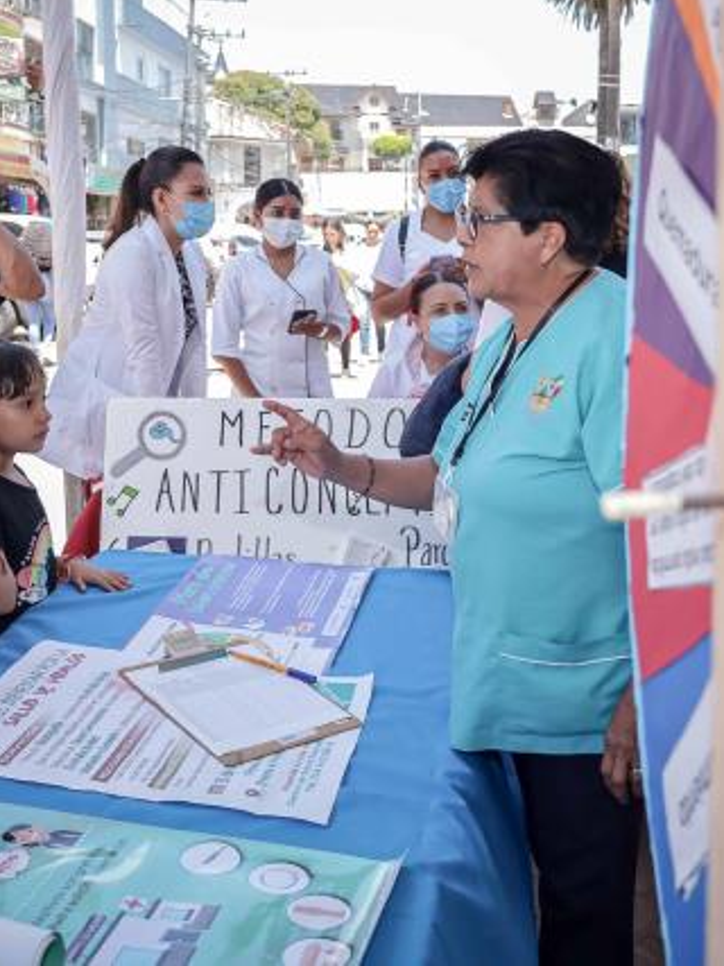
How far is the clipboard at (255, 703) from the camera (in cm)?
163.3
